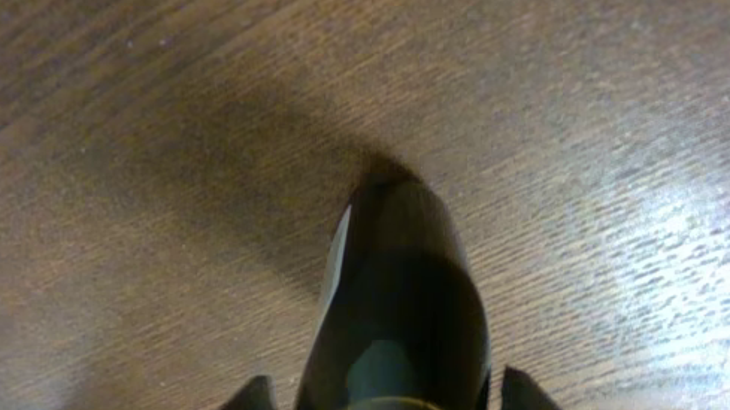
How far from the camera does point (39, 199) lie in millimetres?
148

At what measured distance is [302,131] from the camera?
0.138 meters

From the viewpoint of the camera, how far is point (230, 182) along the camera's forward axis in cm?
14.4

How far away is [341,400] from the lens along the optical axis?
0.072 m

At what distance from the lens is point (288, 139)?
13.8cm

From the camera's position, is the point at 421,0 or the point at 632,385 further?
the point at 632,385

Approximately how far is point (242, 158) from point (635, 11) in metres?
0.111

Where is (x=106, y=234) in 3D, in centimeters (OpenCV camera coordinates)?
(-8.1, 0.9, 15.1)

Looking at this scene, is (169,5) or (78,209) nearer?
(169,5)

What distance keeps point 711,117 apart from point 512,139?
54mm

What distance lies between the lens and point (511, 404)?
8.1 centimetres

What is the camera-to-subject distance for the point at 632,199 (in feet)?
0.462

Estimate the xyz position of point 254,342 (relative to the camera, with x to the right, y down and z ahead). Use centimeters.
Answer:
(-3.8, 4.7, 16.3)

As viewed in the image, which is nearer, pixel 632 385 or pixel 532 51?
pixel 532 51

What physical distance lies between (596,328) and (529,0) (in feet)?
0.341

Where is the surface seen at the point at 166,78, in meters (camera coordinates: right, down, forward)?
(-0.054, -0.035, 0.134)

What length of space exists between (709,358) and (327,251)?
0.438 feet

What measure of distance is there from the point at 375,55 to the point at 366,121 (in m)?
0.018

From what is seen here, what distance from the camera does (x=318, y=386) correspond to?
0.078m

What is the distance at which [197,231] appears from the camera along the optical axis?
0.491 feet

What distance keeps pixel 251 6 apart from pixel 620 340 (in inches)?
6.00
